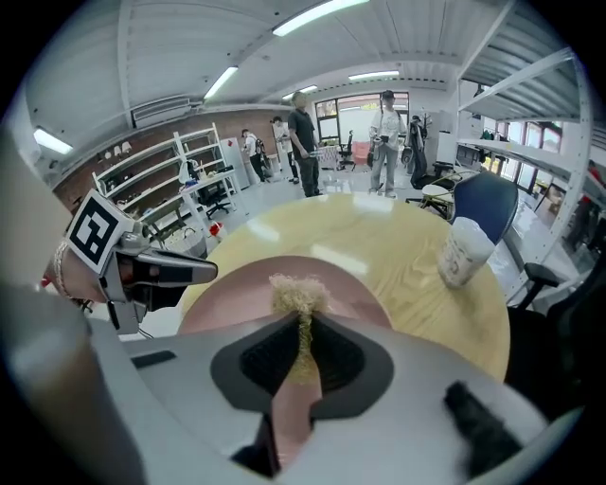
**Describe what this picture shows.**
A gripper holds a pale yellowish, crumbly-looking item over a pink plate on a round wooden table, with people standing in a bright room with shelves behind it.

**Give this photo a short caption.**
Gripper at work over a round table

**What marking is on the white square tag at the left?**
A blocky black-and-white marker pattern

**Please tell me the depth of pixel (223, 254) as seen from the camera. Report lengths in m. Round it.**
around 0.29 m

